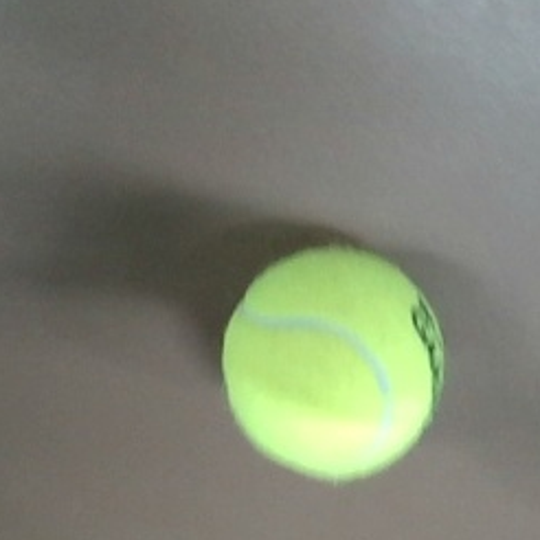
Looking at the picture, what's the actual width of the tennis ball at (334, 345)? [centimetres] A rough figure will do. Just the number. 6
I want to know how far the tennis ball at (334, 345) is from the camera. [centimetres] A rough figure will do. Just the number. 23
